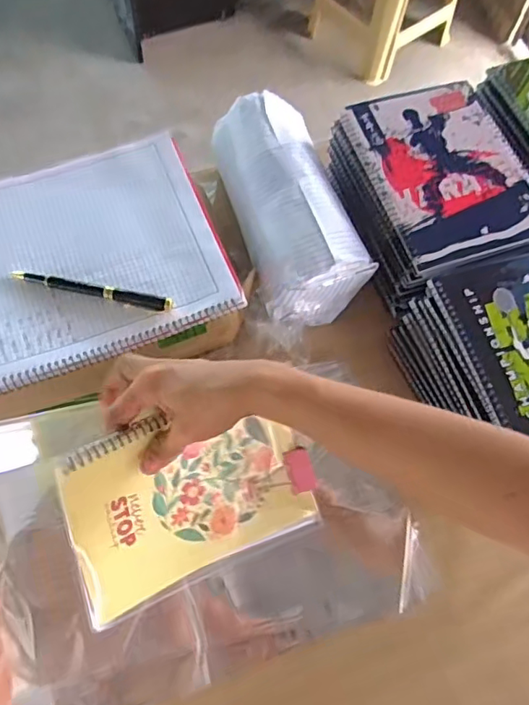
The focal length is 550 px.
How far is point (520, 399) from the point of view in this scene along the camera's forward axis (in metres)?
0.464

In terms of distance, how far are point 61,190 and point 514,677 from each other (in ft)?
2.021

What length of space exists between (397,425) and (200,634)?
27.0cm

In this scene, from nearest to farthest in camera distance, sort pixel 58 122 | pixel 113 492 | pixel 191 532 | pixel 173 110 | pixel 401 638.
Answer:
pixel 113 492 < pixel 191 532 < pixel 401 638 < pixel 58 122 < pixel 173 110

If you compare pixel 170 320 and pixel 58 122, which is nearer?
pixel 170 320

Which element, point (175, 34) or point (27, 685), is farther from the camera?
point (175, 34)

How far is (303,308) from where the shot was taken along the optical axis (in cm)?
55.2

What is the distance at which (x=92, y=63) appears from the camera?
2175 millimetres

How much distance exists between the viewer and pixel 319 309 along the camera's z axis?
56.6 centimetres

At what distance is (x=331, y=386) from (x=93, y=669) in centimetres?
31.5

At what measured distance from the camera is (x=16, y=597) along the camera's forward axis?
432 millimetres

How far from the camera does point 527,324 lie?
495mm

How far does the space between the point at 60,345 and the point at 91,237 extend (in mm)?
115

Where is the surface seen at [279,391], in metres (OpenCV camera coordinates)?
(0.010, 0.027, 0.370)

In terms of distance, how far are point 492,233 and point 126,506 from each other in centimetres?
41.3

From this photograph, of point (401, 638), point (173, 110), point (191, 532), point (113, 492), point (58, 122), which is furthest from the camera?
point (173, 110)

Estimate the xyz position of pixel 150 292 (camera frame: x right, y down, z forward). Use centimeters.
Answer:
(-10.5, -5.6, 50.7)

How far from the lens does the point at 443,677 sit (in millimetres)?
497

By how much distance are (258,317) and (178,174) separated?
6.63 inches

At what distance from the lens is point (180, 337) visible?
21.10 inches

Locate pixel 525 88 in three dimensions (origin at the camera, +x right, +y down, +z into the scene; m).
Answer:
(0.286, -0.290, 0.617)

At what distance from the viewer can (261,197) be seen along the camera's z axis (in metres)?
0.557

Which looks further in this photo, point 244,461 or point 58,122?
point 58,122
